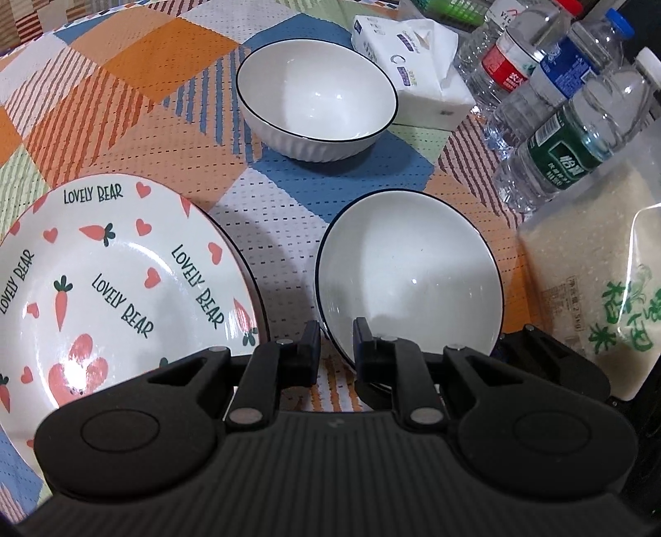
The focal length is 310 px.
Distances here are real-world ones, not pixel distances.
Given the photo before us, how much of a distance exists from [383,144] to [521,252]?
174 millimetres

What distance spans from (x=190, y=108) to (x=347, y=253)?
7.58 inches

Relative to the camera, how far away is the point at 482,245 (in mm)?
179

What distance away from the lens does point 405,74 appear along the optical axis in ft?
0.77

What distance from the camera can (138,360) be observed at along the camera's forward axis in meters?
0.14

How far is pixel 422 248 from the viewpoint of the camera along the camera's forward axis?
0.642 ft

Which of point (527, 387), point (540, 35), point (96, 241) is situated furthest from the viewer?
point (540, 35)

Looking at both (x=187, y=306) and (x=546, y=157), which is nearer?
(x=187, y=306)

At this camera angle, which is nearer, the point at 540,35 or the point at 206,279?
the point at 206,279

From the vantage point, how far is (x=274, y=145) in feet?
0.64

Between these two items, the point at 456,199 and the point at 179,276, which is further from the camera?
the point at 456,199

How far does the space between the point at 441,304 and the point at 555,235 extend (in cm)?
13.4

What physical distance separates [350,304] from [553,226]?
0.20 metres

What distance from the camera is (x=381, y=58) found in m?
0.24

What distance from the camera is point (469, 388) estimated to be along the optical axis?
0.07 meters

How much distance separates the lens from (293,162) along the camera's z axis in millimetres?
234

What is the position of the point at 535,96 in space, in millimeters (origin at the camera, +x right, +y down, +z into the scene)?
(197, -156, 224)

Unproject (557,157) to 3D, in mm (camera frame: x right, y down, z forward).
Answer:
(192, -84, 203)

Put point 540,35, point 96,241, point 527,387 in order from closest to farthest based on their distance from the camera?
point 527,387 → point 96,241 → point 540,35

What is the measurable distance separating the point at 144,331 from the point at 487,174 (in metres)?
0.33

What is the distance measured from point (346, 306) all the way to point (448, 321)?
0.230 ft

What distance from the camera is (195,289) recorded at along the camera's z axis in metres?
0.16

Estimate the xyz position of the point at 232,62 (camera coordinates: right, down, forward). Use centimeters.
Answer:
(-10.3, -19.6, 25.8)
